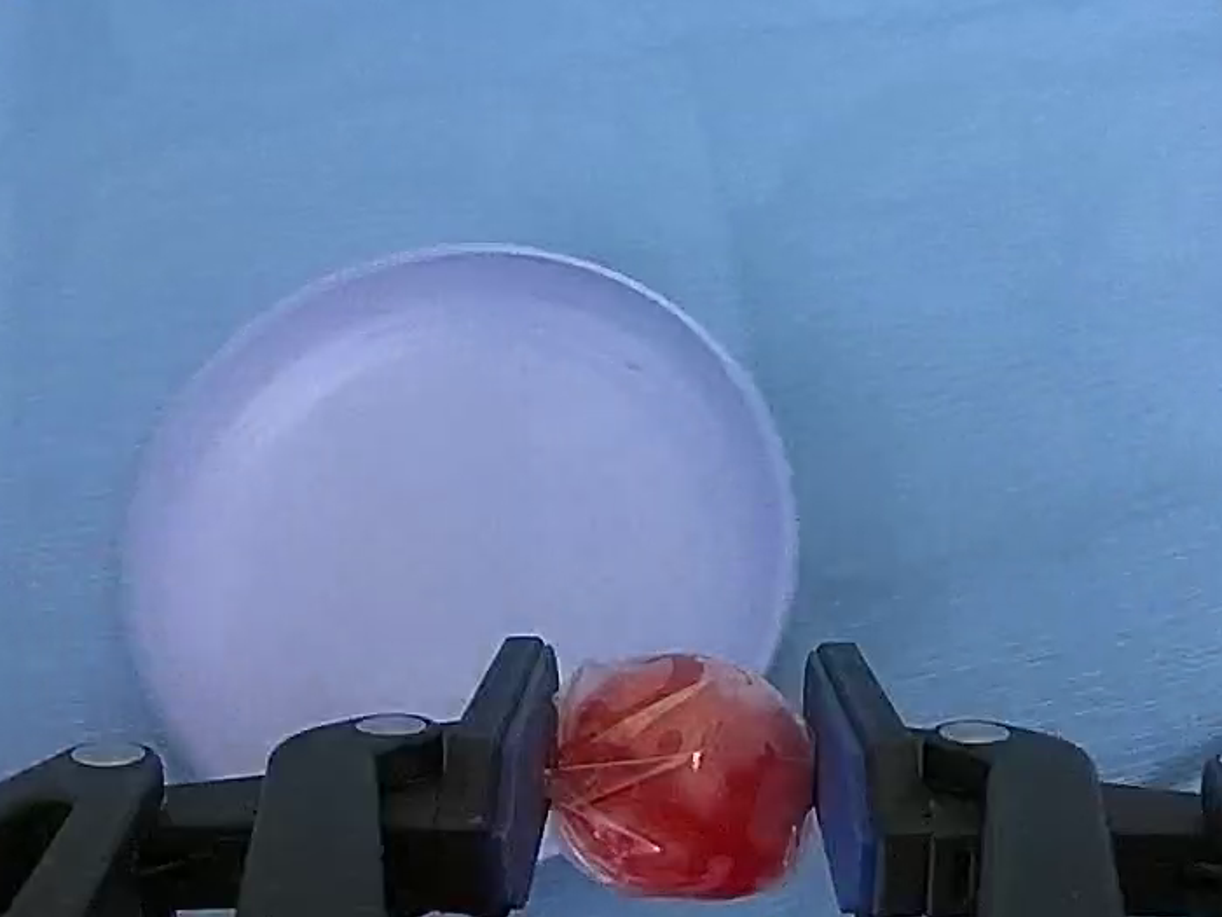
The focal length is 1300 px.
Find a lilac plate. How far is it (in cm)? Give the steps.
Location: (459, 446)
Edges: (126, 555), (773, 423)
Size in pixels = √((773 − 126)² + (555 − 423)²) = 660 px
Real size ≈ 20.8 cm
Depth = focal length × real size / size in pixels = 1300 × 20.8 / 660 = 41.0 cm
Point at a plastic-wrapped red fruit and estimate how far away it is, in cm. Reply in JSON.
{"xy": [683, 771], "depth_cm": 13.2}
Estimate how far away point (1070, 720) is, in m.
0.37
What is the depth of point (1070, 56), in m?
0.50
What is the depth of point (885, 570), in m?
0.40
